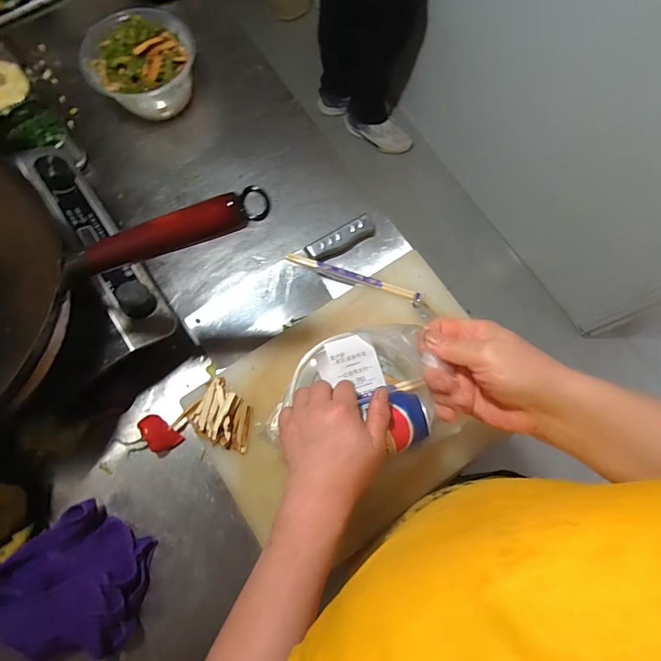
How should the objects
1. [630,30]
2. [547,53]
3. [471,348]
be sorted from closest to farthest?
[471,348] → [630,30] → [547,53]

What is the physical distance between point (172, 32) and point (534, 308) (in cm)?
131.4

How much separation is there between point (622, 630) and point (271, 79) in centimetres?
79.4

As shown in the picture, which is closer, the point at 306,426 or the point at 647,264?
the point at 306,426

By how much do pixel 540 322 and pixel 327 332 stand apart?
1160mm

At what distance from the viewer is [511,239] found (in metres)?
1.452

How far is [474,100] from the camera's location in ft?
4.306

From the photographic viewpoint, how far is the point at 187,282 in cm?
57.9

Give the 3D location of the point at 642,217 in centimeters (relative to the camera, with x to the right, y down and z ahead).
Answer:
(83.2, -29.9, 102.1)

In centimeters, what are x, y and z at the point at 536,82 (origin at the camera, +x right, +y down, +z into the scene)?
(58.1, -69.6, 110.6)

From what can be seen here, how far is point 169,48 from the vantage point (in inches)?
24.24

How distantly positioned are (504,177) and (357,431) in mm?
1324

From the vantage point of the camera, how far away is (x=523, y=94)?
1160 millimetres

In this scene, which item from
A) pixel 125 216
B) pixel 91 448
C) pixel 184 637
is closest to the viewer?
pixel 184 637

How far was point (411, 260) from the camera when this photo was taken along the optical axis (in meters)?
0.570

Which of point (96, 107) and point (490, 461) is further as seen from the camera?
point (96, 107)

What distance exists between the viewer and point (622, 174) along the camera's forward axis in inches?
39.95

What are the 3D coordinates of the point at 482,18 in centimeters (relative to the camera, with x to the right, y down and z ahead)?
(43.8, -89.2, 113.9)

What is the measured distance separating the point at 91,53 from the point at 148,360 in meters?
0.489

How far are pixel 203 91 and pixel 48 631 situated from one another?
0.792m

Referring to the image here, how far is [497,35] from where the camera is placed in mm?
1125

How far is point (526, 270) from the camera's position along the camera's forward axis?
1.421 m

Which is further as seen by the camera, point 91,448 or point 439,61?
point 439,61
